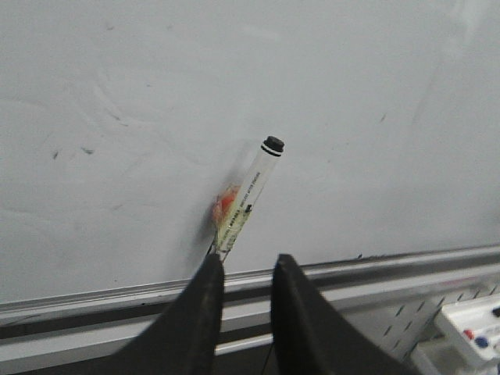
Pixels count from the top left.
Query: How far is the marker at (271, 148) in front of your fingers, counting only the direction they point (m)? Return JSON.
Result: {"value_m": 0.148}
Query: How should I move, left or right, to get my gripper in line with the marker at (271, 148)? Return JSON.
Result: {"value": "right"}
